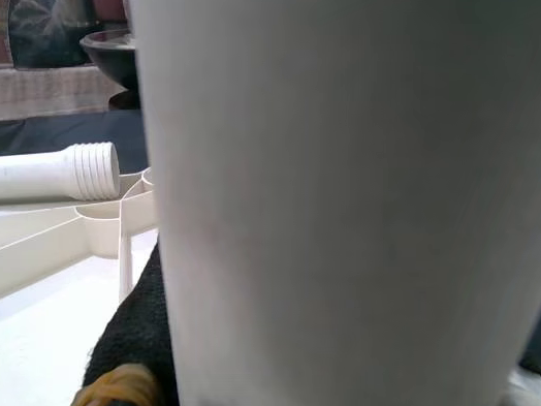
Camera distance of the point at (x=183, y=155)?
About 0.056m.

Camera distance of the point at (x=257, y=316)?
About 0.060m.

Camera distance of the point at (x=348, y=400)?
About 0.063m.

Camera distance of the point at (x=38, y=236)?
About 0.276m.

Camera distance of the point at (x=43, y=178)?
About 0.305m.

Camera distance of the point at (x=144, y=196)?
About 0.303m.

